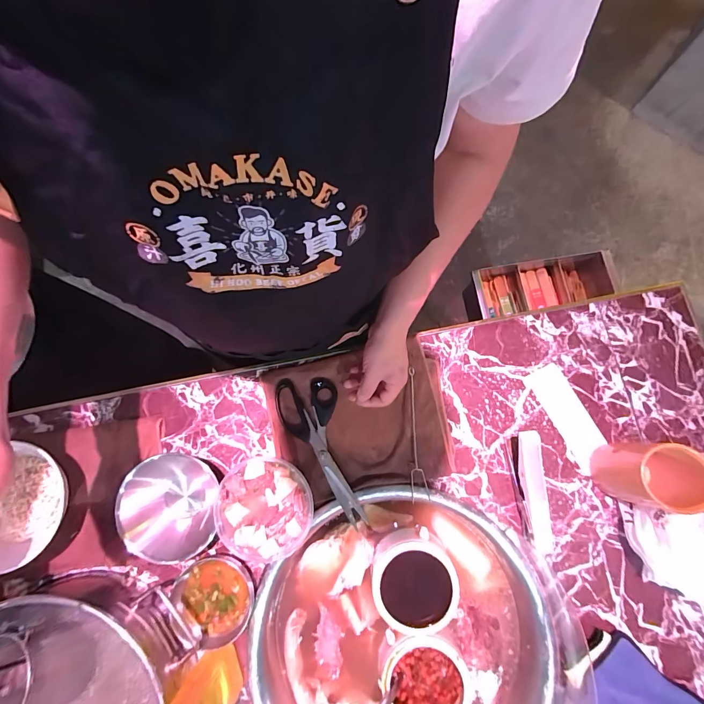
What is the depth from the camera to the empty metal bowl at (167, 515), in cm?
52.6
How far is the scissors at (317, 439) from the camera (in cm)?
55.4
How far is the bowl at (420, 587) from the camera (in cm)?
53.4
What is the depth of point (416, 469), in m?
0.56
